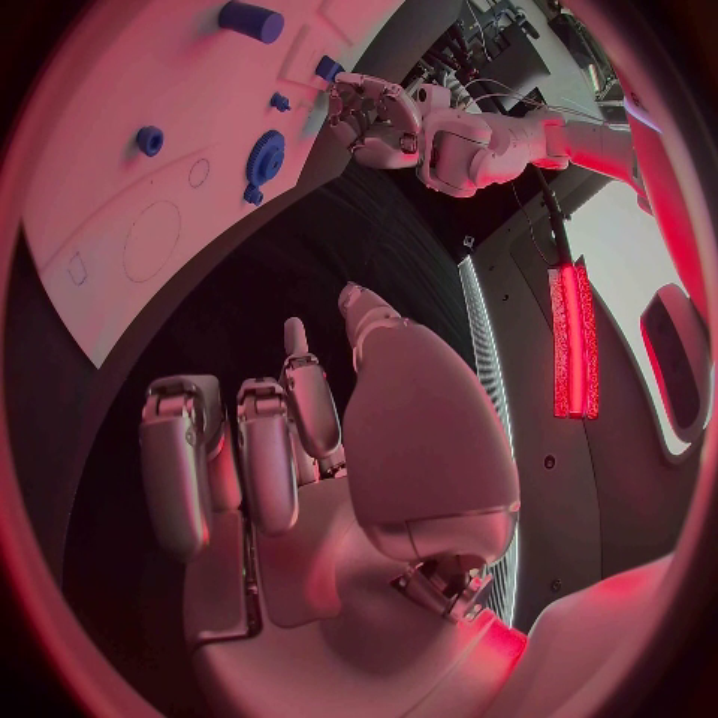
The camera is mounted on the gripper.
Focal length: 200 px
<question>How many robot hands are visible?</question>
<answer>Two</answer>
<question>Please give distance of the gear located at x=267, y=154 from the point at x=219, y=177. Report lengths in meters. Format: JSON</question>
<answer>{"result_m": 0.060}</answer>
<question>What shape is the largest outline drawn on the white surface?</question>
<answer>A circle</answer>
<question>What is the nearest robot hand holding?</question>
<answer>Nothing</answer>
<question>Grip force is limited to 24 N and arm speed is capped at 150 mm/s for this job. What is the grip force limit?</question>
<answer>The grip force limit is 24 N.</answer>
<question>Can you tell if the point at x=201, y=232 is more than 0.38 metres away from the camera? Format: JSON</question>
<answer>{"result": false}</answer>
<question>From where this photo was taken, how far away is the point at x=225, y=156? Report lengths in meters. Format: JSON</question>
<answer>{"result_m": 0.133}</answer>
